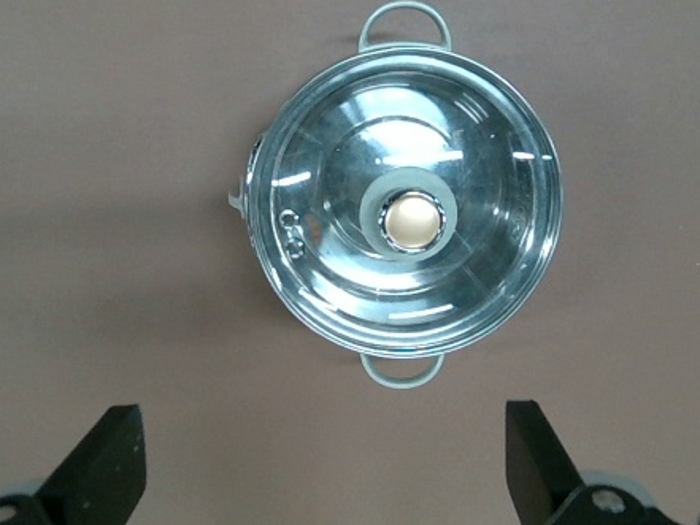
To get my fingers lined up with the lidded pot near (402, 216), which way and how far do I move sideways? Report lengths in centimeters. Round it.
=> Approximately 4 centimeters to the right.
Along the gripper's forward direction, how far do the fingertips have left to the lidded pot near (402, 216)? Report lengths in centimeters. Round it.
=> About 26 centimeters, forward only.
